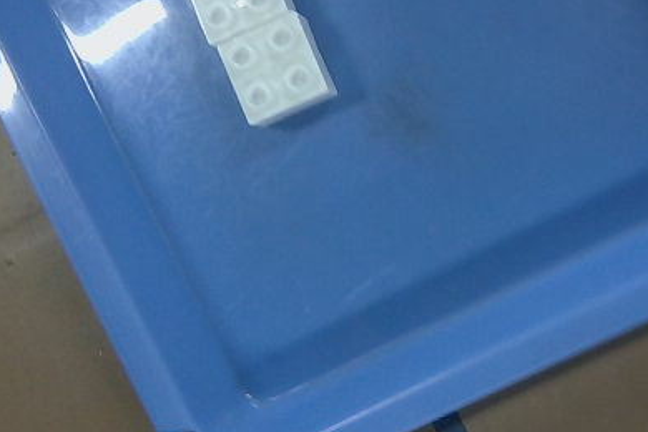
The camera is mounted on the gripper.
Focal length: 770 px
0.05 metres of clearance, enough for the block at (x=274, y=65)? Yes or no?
yes
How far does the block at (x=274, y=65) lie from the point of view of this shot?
roughly 0.275 metres
